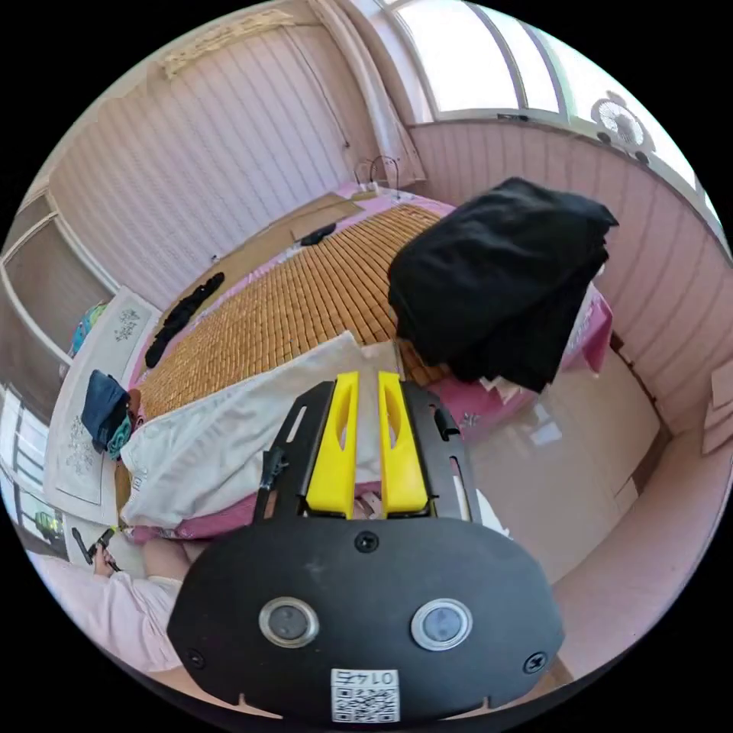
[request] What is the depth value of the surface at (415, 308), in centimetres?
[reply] 24.8 cm
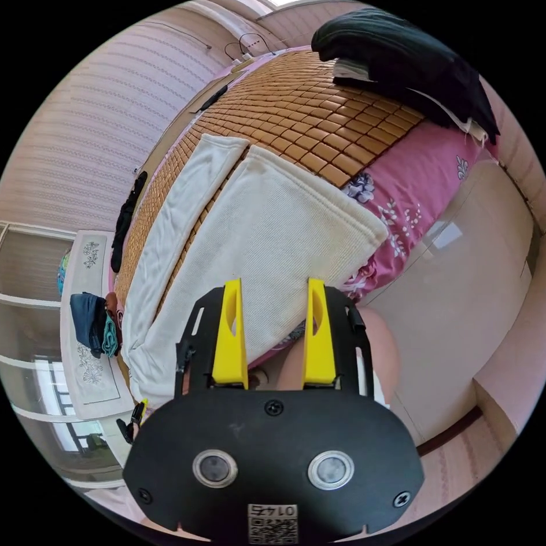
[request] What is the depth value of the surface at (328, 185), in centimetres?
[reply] 15.1 cm
